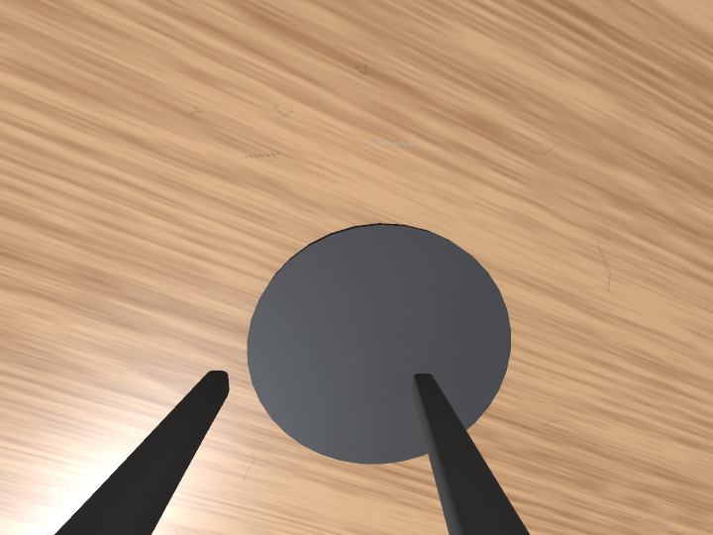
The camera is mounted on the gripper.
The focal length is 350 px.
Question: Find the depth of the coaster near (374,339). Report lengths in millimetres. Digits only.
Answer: 123

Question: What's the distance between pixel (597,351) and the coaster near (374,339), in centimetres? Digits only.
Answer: 8.6

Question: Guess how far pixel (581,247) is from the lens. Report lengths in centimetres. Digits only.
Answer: 12.2

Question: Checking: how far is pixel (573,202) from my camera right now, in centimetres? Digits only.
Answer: 11.7

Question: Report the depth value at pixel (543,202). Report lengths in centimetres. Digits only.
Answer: 11.7

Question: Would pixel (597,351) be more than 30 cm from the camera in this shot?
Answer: no

